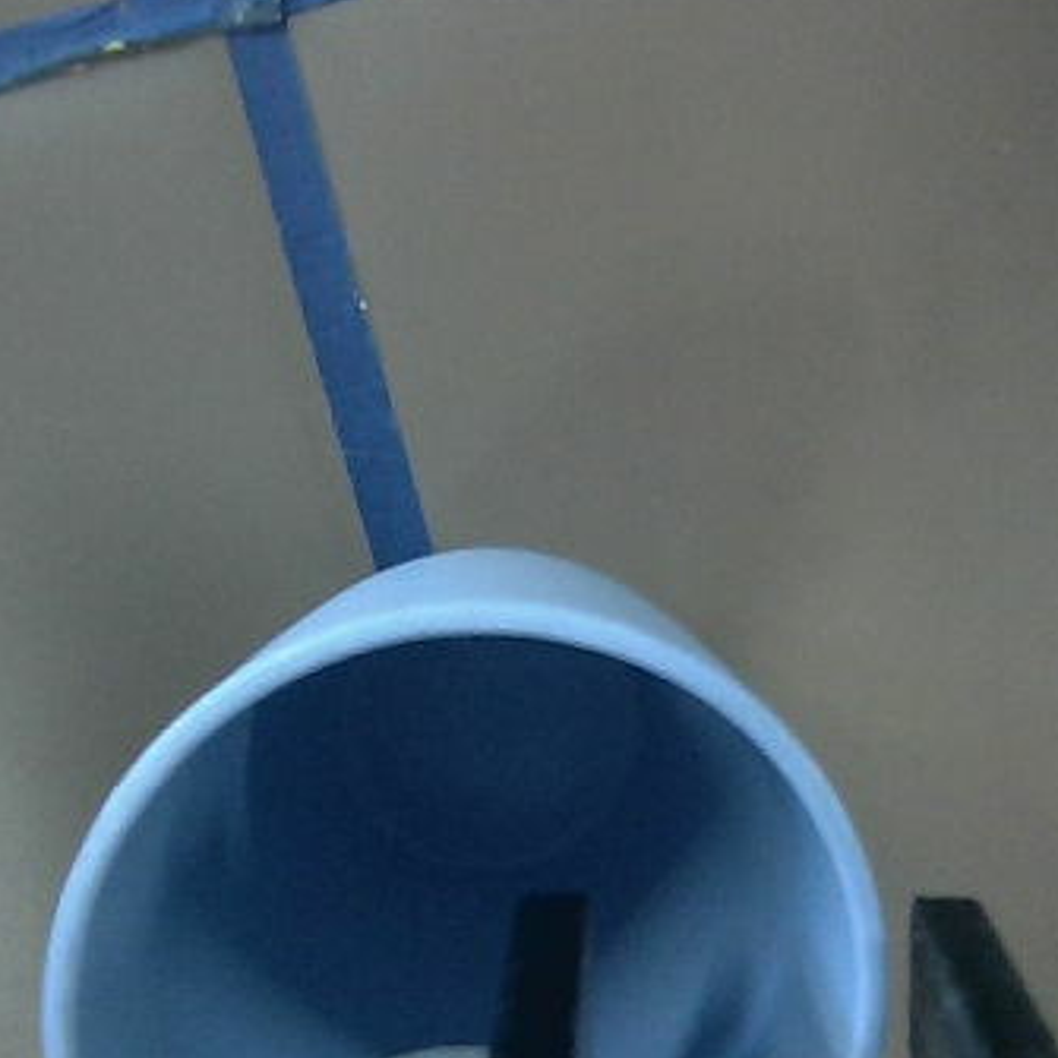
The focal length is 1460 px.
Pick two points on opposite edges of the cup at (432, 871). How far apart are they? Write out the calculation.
Real size ≈ 7.6 cm
Opposite edges: (87, 839), (880, 914)
Size in pixels = √((880 − 87)² + (914 − 839)²) = 797 px
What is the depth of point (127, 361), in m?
0.235
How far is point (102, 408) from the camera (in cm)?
23.5
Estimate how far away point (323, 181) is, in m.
0.235
